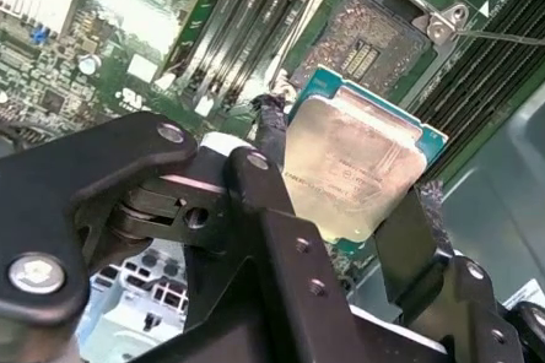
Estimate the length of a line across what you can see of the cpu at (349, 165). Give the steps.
True span ≈ 4.1 cm
Edges: (286, 128), (402, 196)
Apparent span = sqrt((402 - 286)^2 + (196 - 128)^2) = 134 px
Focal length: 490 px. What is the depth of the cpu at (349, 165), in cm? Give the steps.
Depth = focal length * true span / apparent span = 490 * 4.1 / 134 = 15.0 cm
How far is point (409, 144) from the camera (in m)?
0.141
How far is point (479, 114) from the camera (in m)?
0.271
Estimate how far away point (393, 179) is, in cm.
14.6
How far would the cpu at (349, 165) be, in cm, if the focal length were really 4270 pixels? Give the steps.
Depth = focal length * true span / apparent span = 4270 * 4.1 / 134 = 130.6 cm
